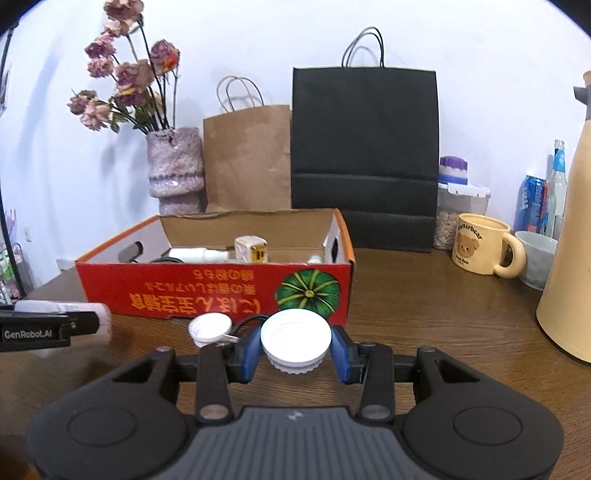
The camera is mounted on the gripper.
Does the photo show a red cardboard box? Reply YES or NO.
YES

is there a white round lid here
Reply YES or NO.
YES

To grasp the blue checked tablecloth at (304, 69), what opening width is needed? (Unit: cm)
I don't see a blue checked tablecloth.

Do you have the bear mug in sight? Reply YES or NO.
YES

